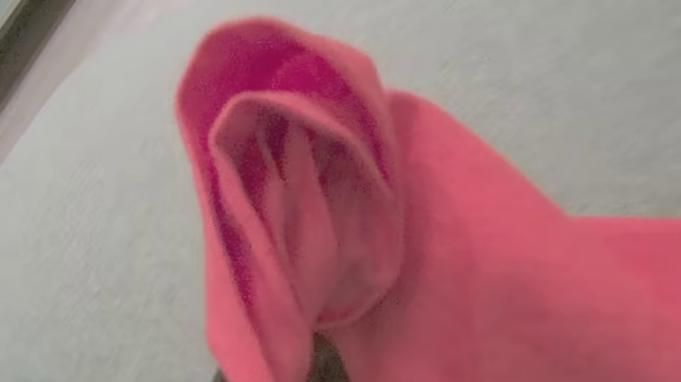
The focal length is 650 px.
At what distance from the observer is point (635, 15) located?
23.8 cm

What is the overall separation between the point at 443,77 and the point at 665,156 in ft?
0.322

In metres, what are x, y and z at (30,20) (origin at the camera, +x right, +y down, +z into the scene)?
(-1.158, -0.638, 2.436)

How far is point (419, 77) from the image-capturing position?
28.1cm

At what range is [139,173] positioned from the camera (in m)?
0.374

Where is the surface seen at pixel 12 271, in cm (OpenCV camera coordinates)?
(-21.3, 5.1, 39.9)

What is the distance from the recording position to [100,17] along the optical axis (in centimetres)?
196.4

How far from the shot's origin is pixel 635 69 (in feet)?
0.727

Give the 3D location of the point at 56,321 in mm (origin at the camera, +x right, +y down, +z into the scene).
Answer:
(-154, 69, 331)

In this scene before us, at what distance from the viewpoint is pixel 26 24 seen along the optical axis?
7.984ft

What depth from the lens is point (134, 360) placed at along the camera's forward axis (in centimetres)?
27.4

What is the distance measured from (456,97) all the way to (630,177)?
8.0cm

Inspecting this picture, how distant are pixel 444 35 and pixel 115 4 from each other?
74.10 inches

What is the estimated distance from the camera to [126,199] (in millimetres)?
364

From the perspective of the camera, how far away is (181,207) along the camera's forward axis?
0.323 meters
